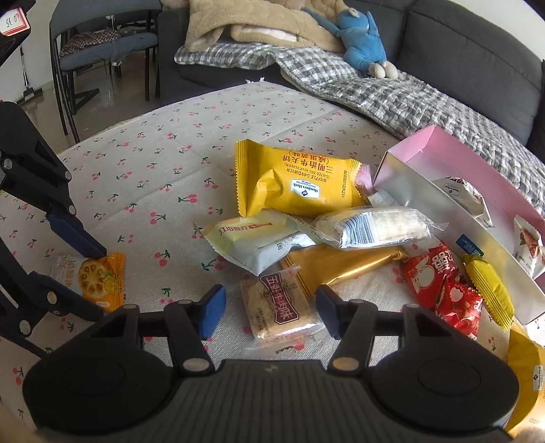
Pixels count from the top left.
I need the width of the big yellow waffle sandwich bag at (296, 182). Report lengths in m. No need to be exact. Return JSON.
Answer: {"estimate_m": 0.05}
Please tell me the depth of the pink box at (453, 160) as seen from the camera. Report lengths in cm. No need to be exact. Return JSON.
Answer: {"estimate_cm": 31}
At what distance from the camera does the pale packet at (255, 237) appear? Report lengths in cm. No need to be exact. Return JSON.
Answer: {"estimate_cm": 17}
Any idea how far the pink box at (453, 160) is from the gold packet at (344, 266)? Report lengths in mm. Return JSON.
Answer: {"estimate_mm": 311}
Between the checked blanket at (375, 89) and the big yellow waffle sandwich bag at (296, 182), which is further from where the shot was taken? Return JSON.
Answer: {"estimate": "checked blanket"}
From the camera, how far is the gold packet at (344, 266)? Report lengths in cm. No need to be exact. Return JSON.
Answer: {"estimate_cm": 17}
